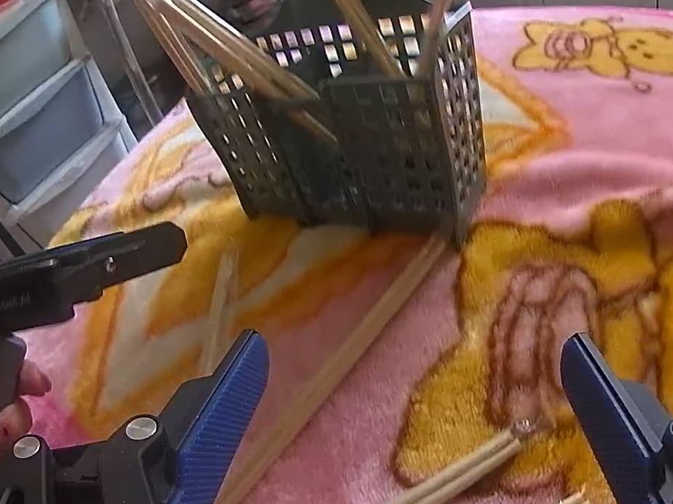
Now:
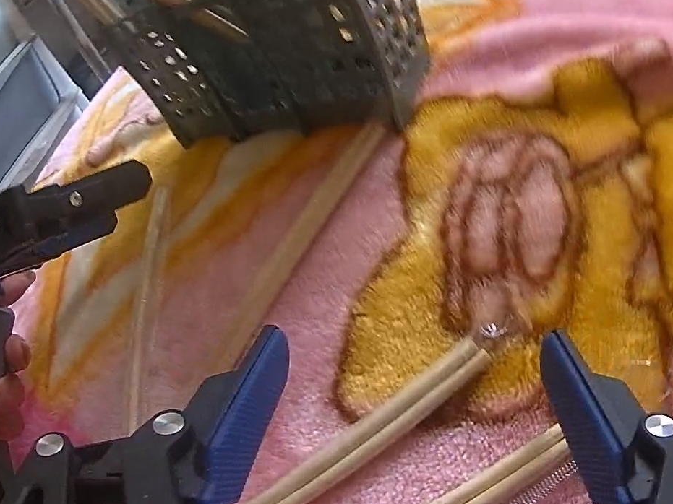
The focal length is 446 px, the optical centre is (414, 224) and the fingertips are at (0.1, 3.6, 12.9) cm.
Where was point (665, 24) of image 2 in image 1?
out of view
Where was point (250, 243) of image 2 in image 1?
[319, 327]
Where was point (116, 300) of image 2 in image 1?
[177, 350]
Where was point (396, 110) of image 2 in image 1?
[458, 229]
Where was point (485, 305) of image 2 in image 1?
[521, 406]
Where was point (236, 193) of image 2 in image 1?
[304, 277]
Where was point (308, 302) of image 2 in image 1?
[373, 386]
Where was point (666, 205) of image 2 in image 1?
[669, 336]
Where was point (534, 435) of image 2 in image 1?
out of view
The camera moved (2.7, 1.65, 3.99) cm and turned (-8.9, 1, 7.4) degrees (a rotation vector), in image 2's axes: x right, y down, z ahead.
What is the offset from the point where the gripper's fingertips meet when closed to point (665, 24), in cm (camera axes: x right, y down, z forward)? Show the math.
Same point in image 1: out of view, so can't triangulate
Depth ≈ 21.0 cm
Right of the camera ≈ 14.6 cm
Down from the camera ≈ -11.7 cm
From the fingertips = (right, down, depth) - fingertips = (14.6, -11.7, 21.0) - (0.1, 3.6, 12.9) = (14.5, -15.3, 8.1) cm
If I closed now, would that point be between the fingertips? no
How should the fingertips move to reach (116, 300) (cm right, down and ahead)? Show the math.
Same point in image 1: (177, 350)
Lens distortion: too large to triangulate
Depth ≈ 20.9 cm
Right of the camera ≈ -17.0 cm
Down from the camera ≈ 4.3 cm
From the fingertips = (right, down, depth) - fingertips = (-17.0, 4.3, 20.9) - (0.1, 3.6, 12.9) = (-17.1, 0.7, 8.0) cm
If I closed now, would that point be between the fingertips? no
